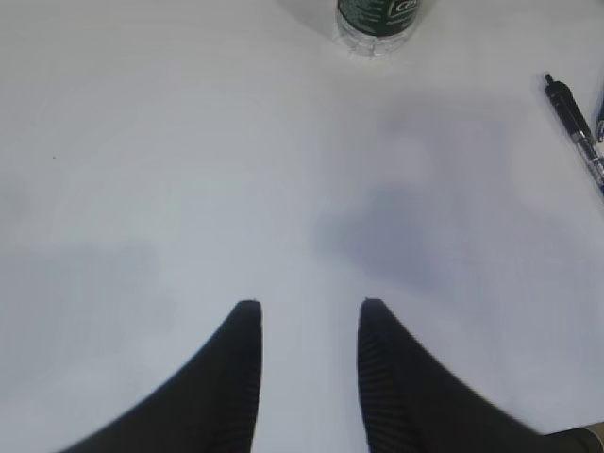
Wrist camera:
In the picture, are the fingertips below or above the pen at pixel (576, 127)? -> The fingertips appear below the pen at pixel (576, 127) in the picture.
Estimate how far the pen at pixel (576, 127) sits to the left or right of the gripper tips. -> Looks like 200 mm right.
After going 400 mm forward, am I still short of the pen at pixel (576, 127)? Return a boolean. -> False
